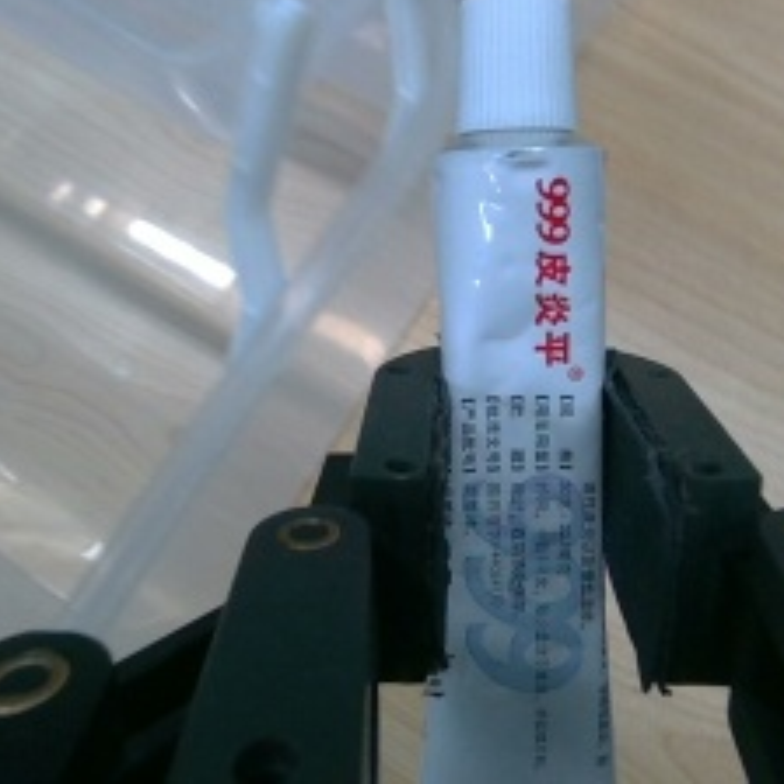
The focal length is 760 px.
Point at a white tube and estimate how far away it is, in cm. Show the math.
Pixel: (516, 708)
Opposite edges: (449, 386), (600, 386)
Span in the image = 600 - 449 = 151 px
Real span ~ 1.9 cm
Depth = focal length * real span / span in the image = 760 * 1.9 / 151 = 9.6 cm
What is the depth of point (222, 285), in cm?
25.9
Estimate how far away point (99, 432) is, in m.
0.246
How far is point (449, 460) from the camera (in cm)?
9.4
